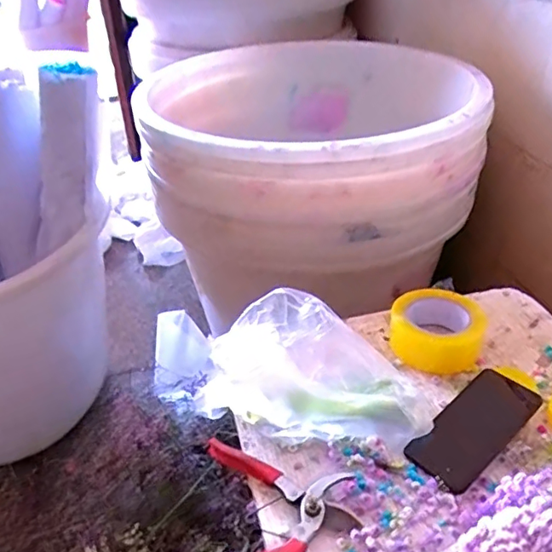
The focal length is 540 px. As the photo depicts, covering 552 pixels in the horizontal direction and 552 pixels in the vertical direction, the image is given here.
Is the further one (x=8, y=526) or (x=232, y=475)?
(x=8, y=526)

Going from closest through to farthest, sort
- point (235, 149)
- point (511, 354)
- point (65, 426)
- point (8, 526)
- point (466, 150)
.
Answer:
point (511, 354)
point (235, 149)
point (466, 150)
point (8, 526)
point (65, 426)

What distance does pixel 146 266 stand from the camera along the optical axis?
2093 mm

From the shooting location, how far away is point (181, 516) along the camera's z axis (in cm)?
102.2

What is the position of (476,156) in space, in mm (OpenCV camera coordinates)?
(387, -231, 1048)

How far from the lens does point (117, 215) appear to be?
234.3cm

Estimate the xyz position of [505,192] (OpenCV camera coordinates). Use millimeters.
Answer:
(570, -206, 1349)

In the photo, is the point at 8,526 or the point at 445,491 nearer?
the point at 445,491

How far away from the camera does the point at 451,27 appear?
1.537 m

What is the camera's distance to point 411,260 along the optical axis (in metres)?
1.060

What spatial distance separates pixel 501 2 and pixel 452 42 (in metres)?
0.229

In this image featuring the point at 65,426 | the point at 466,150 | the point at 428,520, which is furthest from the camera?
the point at 65,426

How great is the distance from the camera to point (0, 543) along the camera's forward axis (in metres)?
1.214

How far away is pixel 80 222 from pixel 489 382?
0.934m

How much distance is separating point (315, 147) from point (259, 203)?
154 mm

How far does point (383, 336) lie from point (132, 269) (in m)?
1.535

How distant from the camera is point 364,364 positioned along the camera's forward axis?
624 mm

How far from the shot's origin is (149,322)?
1770mm

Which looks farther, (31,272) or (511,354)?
(31,272)

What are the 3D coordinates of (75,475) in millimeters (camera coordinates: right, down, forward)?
(-487, 485, 1319)

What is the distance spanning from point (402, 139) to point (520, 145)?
529mm

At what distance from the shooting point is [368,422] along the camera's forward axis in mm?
595

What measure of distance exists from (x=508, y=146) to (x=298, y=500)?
1053 millimetres
